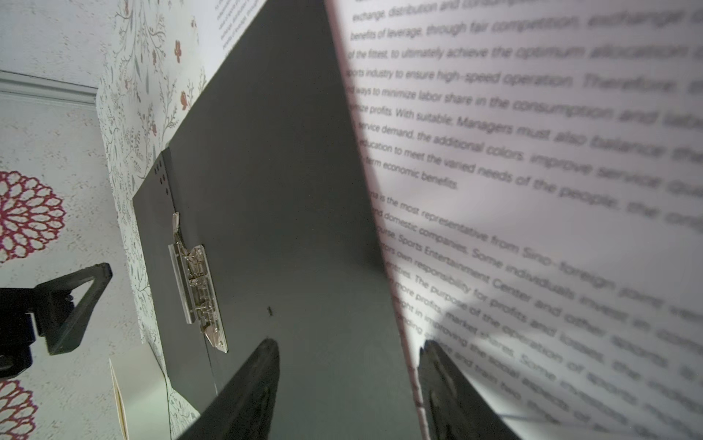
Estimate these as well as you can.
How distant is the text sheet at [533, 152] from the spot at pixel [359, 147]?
Measured in 3D, the distance from the spot at pixel [359, 147] to the text sheet at [533, 152] is 6.3 cm.
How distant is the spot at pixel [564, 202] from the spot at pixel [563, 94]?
Measured in 3D, the distance from the spot at pixel [563, 94] to the spot at pixel [564, 202] is 2.7 cm.
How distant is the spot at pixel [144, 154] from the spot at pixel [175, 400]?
Measured in 3D, the distance from the spot at pixel [175, 400] to the spot at pixel [144, 154] is 38.6 cm.
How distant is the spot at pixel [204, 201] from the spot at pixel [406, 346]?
Measured in 3D, the distance from the spot at pixel [406, 346] to the spot at pixel [204, 201] is 20.0 cm.
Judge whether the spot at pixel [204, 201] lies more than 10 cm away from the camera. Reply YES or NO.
YES
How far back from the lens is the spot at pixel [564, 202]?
The z-distance from the camera to the spot at pixel [564, 202] is 6.9 cm.
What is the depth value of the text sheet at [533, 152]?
The text sheet at [533, 152] appears at a camera distance of 7.1 cm.
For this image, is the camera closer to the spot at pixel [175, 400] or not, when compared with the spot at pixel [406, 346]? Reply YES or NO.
NO
